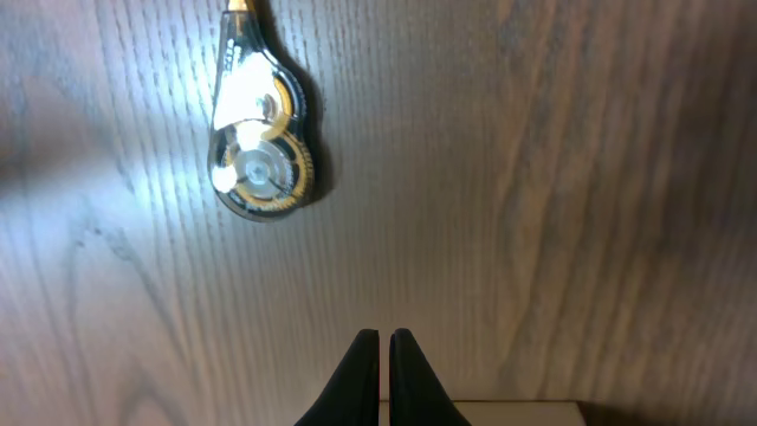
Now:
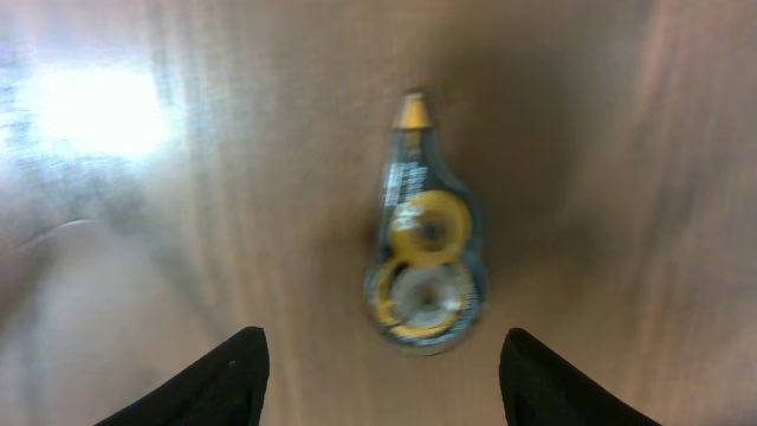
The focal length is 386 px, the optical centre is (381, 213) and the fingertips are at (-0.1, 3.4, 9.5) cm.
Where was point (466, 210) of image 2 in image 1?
[283, 87]
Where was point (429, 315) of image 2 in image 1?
[259, 185]
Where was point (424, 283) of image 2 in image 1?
[252, 153]
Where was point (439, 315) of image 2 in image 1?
[268, 186]
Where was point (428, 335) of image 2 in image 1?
[258, 203]
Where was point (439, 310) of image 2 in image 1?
[268, 182]
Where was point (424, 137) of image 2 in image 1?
[241, 20]
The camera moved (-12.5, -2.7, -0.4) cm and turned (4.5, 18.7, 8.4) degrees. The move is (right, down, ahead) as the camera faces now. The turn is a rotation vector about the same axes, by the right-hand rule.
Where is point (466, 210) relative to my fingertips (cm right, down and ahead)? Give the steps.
In image 1: (283, 87)
Lens distortion: small
Without the rotation = (283, 87) rotated by (-4.5, -18.7, -8.4) degrees = (117, 130)
Parallax in x = 117 − 466 = -349 px
Pixels from centre = 117 − 381 = -264 px
Depth = (focal length × move right − pixels from centre × move ahead) ÷ parallax = (386 × (-12.5) − (-264) × (-0.4)) ÷ (-349) = (-4825 − 105.6) ÷ (-349) = -4930.6 ÷ (-349) = 14.1 cm
Right of the camera = (x − centre x) × depth ÷ focal length = (466 − 381) × 14.1 ÷ 386 = 3.1 cm
Down from the camera = (y − centre y) × depth ÷ focal length = (210 − 213) × 14.1 ÷ 386 = -0.1 cm
From the fingertips = (right, down, depth) − fingertips = (3.1, -0.1, 14.1) − (-0.1, 3.4, 9.5) = (3.2, -3.5, 4.6) cm
Would the fingertips close on that exact spot? no
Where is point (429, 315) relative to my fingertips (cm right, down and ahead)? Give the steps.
In image 1: (259, 185)
Lens distortion: small
Without the rotation = (259, 185) rotated by (-4.5, -18.7, -8.4) degrees = (98, 245)
Parallax in x = 98 − 429 = -331 px
Pixels from centre = 98 − 381 = -283 px
Depth = (focal length × move right − pixels from centre × move ahead) ÷ parallax = (386 × (-12.5) − (-283) × (-0.4)) ÷ (-331) = (-4825 − 113.2) ÷ (-331) = -4938.2 ÷ (-331) = 14.9 cm
Right of the camera = (x − centre x) × depth ÷ focal length = (429 − 381) × 14.9 ÷ 386 = 1.9 cm
Down from the camera = (y − centre y) × depth ÷ focal length = (315 − 213) × 14.9 ÷ 386 = 3.9 cm
From the fingertips = (right, down, depth) − fingertips = (1.9, 3.9, 14.9) − (-0.1, 3.4, 9.5) = (2.0, 0.5, 5.4) cm
Would the fingertips close on that exact spot? no
